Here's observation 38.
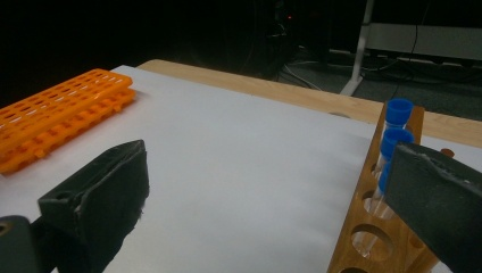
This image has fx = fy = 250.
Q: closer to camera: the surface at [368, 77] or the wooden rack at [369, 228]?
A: The wooden rack at [369, 228].
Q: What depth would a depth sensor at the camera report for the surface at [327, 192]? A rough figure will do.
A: 274 mm.
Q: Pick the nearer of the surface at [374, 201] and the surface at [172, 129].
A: The surface at [374, 201].
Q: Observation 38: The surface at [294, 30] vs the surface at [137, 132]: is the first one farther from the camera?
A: Yes.
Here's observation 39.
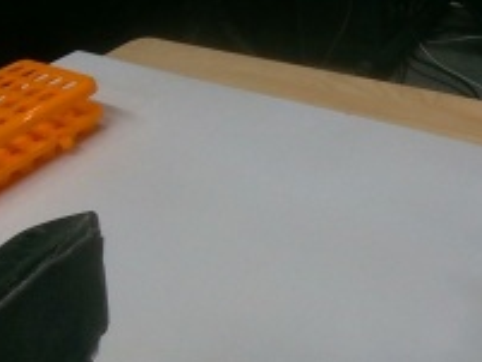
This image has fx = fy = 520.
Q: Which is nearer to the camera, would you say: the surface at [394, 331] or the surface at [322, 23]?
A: The surface at [394, 331].
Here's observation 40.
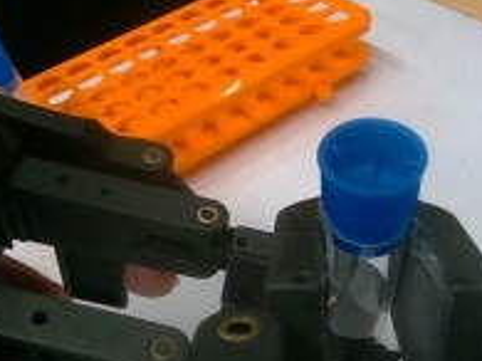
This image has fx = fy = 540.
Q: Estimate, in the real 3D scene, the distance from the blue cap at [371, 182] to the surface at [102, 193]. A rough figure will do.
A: 67 mm.
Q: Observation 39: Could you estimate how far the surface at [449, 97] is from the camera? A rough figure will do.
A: 472 mm.
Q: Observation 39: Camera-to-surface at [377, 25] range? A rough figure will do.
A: 1626 mm.
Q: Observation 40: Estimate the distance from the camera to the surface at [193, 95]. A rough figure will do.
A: 341 mm.
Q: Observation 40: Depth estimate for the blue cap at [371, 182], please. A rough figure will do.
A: 91 mm.
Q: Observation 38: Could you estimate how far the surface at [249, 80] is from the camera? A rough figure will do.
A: 549 mm.
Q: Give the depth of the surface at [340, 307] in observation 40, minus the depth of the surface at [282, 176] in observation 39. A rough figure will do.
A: -291 mm.
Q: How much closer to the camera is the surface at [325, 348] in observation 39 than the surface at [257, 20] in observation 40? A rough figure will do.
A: 122 mm.
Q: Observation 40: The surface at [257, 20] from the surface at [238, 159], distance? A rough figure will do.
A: 104 mm.
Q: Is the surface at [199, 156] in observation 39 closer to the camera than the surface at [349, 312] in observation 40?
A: No.
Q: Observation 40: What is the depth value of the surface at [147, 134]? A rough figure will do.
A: 318 mm.
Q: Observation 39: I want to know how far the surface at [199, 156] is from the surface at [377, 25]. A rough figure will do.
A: 1360 mm.
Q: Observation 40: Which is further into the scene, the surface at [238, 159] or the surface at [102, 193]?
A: The surface at [238, 159].
